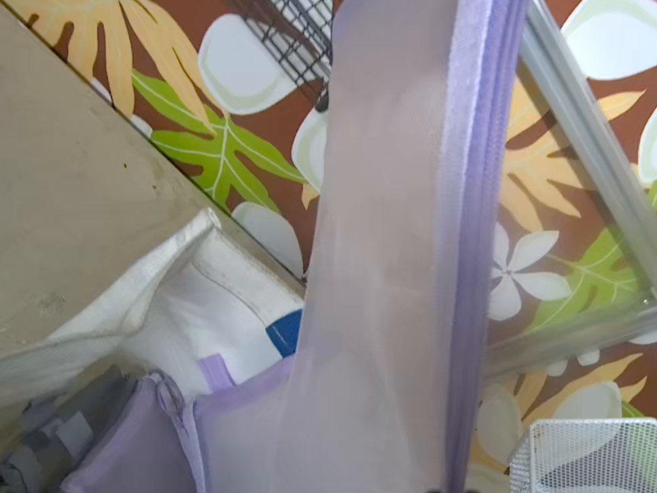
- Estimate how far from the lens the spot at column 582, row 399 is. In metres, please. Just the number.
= 0.444
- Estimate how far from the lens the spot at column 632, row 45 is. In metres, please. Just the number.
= 0.312
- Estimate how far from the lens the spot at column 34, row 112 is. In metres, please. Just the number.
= 0.483
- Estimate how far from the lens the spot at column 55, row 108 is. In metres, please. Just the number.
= 0.497
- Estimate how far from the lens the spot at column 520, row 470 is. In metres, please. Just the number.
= 0.289
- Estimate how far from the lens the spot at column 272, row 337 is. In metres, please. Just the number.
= 0.282
